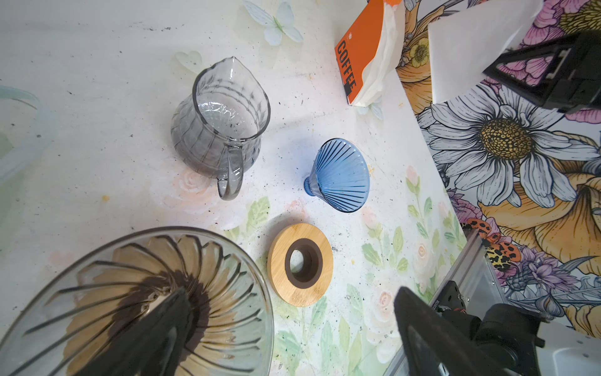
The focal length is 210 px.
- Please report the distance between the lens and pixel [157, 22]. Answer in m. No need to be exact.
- 0.28 m
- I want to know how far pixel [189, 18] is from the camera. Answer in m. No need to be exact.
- 0.31 m
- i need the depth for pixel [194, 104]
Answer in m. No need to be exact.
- 0.19 m
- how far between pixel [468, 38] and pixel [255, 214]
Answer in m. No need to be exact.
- 0.36 m
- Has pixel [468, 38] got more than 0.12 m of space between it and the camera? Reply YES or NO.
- YES
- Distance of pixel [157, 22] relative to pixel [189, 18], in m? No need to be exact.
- 0.04 m
